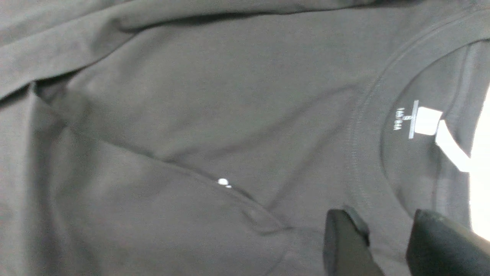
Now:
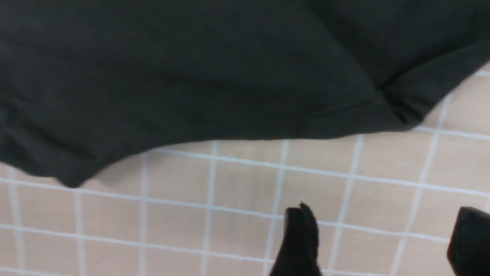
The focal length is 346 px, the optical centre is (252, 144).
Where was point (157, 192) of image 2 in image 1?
out of view
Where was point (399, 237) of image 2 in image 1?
out of view
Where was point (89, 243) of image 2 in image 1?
out of view
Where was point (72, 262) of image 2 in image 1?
out of view
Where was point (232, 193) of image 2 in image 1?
out of view
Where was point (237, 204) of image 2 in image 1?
out of view
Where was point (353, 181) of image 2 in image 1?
out of view
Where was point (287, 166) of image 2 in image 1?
out of view
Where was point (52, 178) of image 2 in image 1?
out of view
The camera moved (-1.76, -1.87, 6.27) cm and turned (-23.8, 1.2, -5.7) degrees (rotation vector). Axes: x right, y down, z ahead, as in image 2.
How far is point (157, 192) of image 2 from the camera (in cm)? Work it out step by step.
In image 1: out of view, so can't triangulate
Estimated depth: about 25.2 cm
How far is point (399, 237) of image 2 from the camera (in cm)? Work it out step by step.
In image 1: out of view, so can't triangulate
Estimated depth: about 25.7 cm
